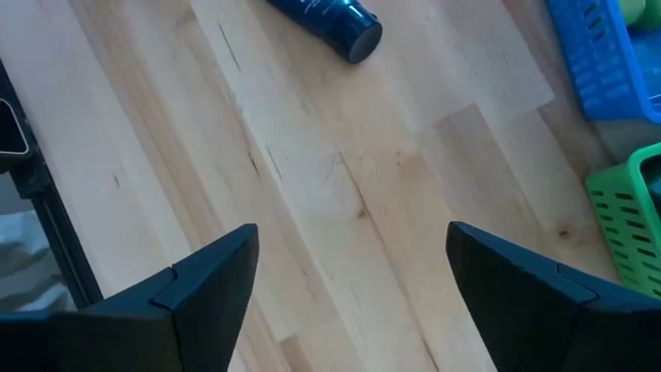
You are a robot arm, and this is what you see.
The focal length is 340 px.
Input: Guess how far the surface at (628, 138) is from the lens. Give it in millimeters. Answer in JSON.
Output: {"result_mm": 197}
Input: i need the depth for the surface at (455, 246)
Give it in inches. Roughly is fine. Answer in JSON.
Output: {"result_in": 4}
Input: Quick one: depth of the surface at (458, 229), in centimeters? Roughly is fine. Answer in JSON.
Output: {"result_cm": 11}
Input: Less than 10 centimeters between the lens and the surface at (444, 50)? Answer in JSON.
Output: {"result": false}
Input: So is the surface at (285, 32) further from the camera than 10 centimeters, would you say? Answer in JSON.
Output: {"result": true}
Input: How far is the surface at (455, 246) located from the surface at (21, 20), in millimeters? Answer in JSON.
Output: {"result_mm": 322}
